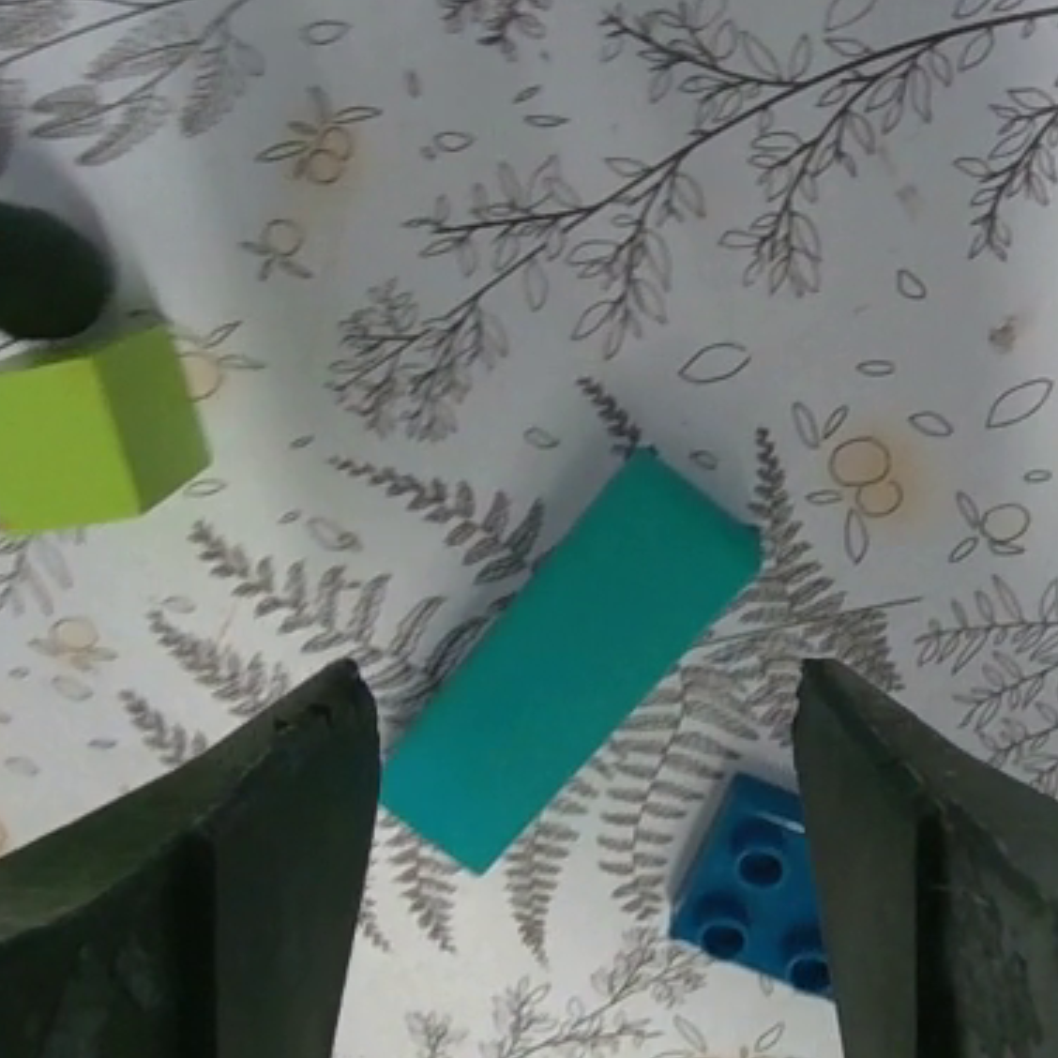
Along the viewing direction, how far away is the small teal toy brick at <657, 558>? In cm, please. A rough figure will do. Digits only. 18
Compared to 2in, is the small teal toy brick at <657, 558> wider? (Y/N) N
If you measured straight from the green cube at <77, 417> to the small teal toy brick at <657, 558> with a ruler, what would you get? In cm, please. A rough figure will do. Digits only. 9
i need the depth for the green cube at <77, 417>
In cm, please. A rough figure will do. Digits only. 17
